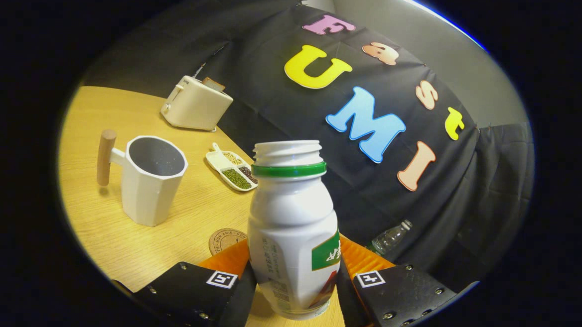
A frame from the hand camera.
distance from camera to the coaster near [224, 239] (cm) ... 18.4
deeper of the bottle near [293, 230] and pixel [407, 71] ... pixel [407, 71]
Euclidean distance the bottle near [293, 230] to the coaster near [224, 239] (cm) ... 16.7
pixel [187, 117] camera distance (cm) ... 39.4
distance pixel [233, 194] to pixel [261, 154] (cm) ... 27.1
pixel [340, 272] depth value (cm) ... 7.8
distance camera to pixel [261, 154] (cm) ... 7.9
